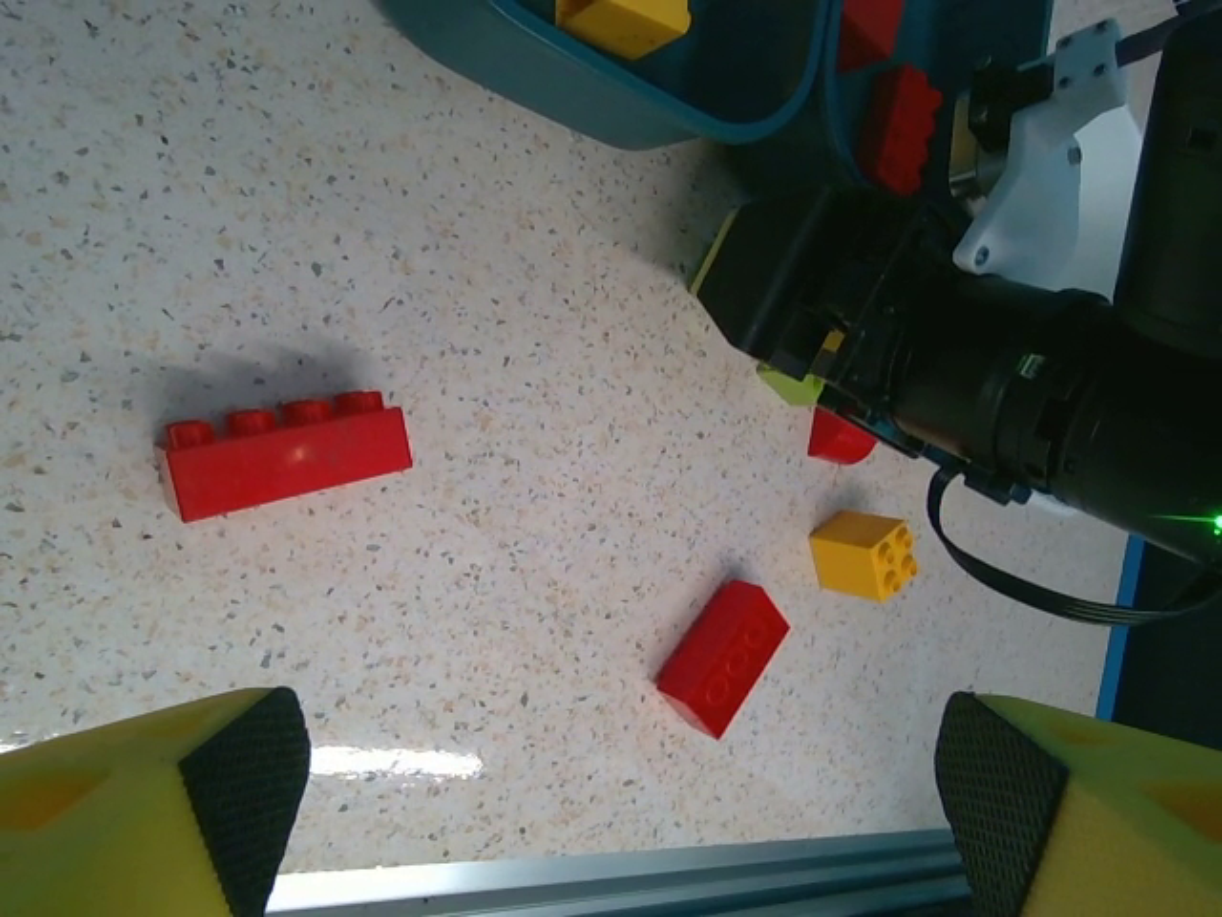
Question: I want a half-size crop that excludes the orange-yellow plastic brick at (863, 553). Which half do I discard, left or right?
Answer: Right.

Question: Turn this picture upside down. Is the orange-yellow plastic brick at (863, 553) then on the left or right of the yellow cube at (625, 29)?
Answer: Left.

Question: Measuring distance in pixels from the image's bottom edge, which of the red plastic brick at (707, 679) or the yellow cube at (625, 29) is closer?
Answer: The red plastic brick.

